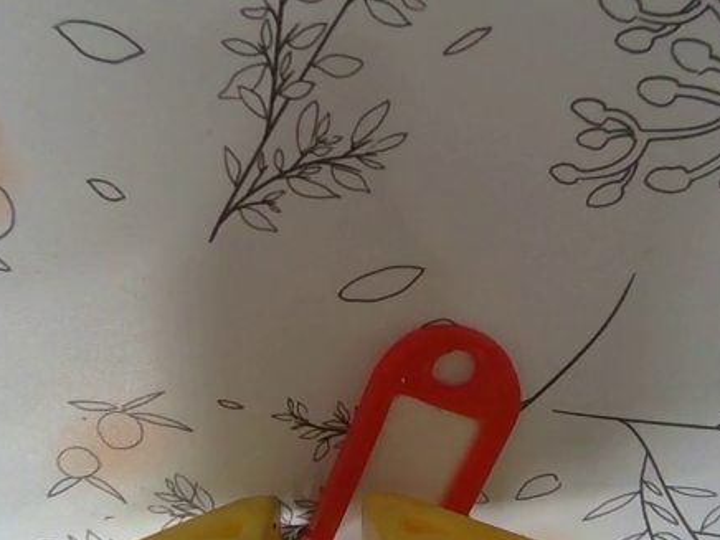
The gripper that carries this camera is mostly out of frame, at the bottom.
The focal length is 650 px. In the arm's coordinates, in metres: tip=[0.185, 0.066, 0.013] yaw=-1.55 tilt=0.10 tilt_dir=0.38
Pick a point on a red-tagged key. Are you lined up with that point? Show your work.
Red-tagged key: pixel (416, 435)
Spot straight below the gripper: (322, 508)
Error right in the picture: about 0.014 m
Error up in the picture: about 0.012 m
Picture right, in the arm's axes = (cos(yaw), sin(yaw)) = (cos(-1.55), sin(-1.55)) = (0.021, -1.000)
Picture up, in the arm's axes = (-sin(yaw), cos(yaw)) = (1.000, 0.021)
Move = error right * picture right + error up * picture up = 0.014 * (0.021, -1.000) + 0.012 * (1.000, 0.021) = (0.012, -0.014) m
Target = tip + move = (0.185, 0.066) + (0.012, -0.014) = (0.197, 0.052) m
Length of the move = sqrt(0.012^2 + (-0.014)^2) = 0.018 m
Lined up (within 0.02 m)? 0.018 < 0.02, so yes
